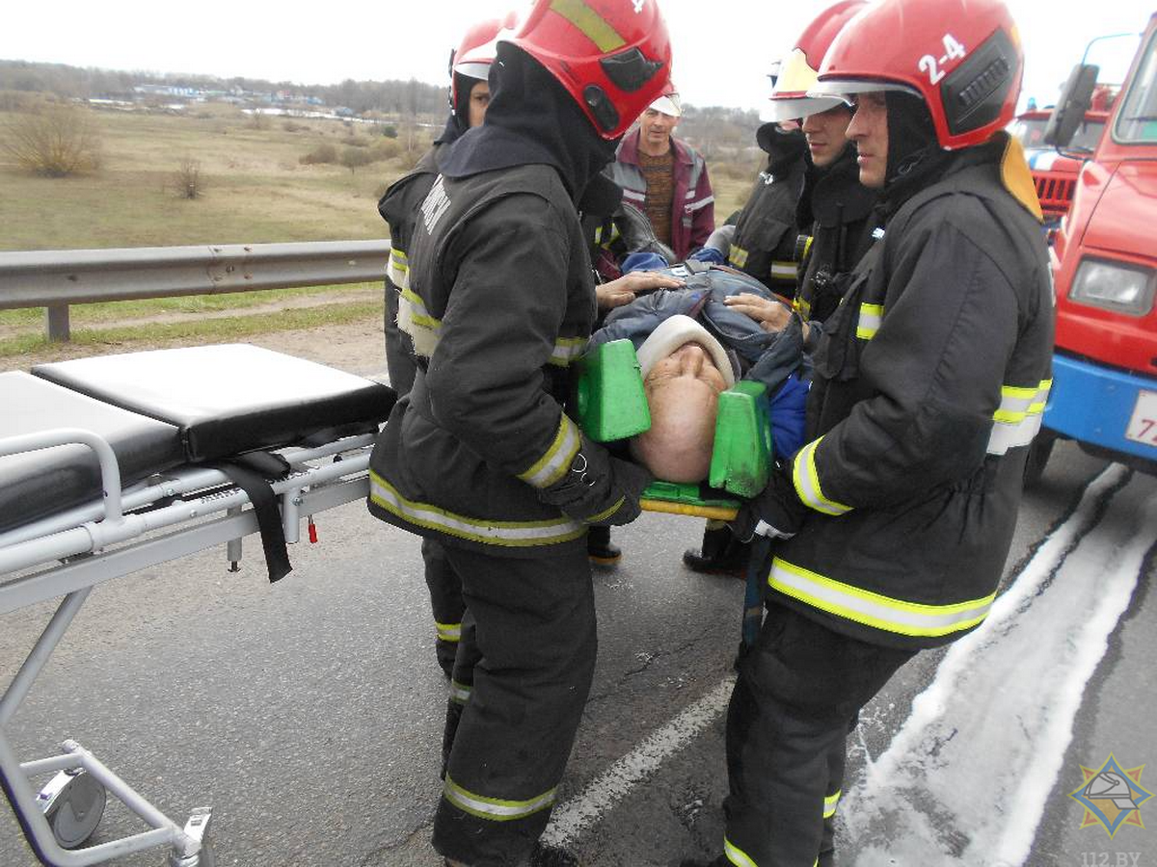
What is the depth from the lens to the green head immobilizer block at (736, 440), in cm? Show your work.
Edges: (752, 381), (736, 497)
Real size across the view ≈ 28.4 cm
Size in pixels = sqrt((752 - 736)^2 + (497 - 381)^2) = 117 px
Focal length ≈ 880 px
Distance = focal length * real size / size in pixels = 880 * 28.4 / 117 = 213.6 cm
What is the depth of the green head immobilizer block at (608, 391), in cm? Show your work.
Edges: (613, 341), (613, 443)
Real size across the view ≈ 24.6 cm
Size in pixels = 443 - 341 = 102 px
Distance = focal length * real size / size in pixels = 880 * 24.6 / 102 = 212.2 cm
